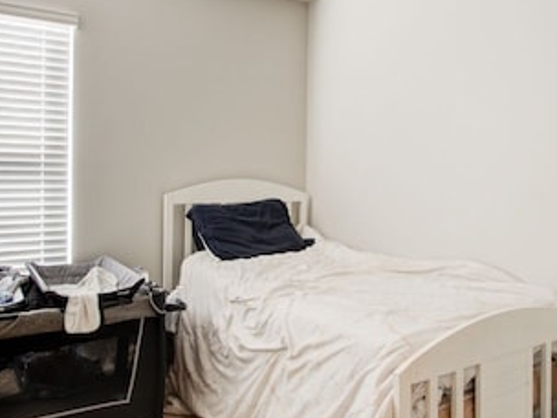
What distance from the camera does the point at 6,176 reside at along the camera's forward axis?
9.28ft

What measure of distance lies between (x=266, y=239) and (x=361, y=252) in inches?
23.4

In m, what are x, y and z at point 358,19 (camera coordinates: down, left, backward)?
(-1.21, -0.52, -3.31)

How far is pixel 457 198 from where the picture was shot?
2692mm

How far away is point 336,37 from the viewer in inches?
138

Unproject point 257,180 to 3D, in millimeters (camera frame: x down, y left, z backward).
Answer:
(-196, 131, -3572)

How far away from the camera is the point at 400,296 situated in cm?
224

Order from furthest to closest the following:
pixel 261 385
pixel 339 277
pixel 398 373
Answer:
pixel 339 277, pixel 261 385, pixel 398 373

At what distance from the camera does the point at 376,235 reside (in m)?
3.22

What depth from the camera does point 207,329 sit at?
2694 mm

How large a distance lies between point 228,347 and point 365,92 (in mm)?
1764

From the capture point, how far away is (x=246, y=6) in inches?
136

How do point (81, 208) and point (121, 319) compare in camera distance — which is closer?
point (121, 319)

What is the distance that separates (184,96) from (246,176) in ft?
2.18

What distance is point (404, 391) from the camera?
1.53 meters

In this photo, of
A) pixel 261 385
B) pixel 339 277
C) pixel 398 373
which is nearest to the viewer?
pixel 398 373

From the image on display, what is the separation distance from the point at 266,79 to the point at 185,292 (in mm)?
1532

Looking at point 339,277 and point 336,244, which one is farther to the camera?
point 336,244

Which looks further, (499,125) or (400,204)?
(400,204)

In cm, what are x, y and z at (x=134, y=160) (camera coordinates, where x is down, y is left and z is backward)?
(-29, 83, -313)

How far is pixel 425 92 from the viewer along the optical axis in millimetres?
2851

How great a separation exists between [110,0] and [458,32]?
1929 millimetres

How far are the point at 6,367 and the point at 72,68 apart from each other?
158 cm
